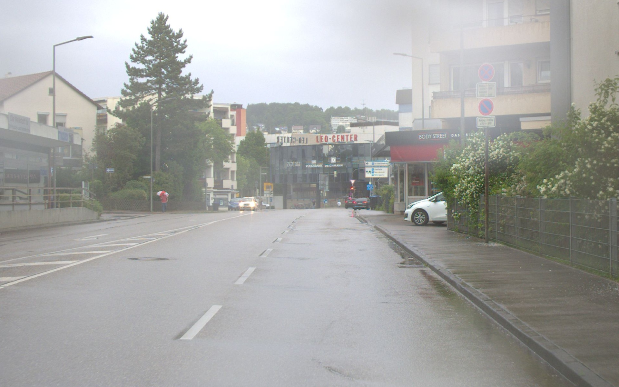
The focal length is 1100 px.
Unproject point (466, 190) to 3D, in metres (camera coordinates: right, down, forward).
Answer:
(4.34, 0.04, 30.05)

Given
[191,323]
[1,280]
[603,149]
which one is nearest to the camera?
[191,323]

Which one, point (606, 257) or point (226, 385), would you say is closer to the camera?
point (226, 385)

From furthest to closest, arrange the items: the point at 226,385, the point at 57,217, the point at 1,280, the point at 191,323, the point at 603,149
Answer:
the point at 57,217
the point at 603,149
the point at 1,280
the point at 191,323
the point at 226,385

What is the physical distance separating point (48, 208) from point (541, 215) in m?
27.5

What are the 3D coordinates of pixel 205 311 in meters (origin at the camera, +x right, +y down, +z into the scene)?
(-1.17, 1.39, 12.74)

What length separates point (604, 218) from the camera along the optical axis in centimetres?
1647

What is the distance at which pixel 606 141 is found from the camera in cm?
1652

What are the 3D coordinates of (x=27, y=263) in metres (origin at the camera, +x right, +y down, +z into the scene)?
(-4.85, 1.27, 19.15)

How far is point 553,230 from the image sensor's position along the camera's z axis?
787 inches

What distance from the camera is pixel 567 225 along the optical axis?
18.7m

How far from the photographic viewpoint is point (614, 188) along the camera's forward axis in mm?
17671

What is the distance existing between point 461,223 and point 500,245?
31.9 ft

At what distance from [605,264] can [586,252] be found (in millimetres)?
361

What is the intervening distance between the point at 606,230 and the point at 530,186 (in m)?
8.00

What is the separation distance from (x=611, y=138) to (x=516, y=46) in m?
29.1

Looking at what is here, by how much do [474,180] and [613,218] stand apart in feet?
40.0

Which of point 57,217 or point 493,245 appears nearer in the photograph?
point 493,245

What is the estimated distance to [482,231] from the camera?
1150 inches

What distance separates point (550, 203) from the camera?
797 inches

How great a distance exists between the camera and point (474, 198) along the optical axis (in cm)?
2946

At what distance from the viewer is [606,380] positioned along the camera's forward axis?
8047 mm

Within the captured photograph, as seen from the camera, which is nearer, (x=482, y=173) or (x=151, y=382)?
(x=151, y=382)
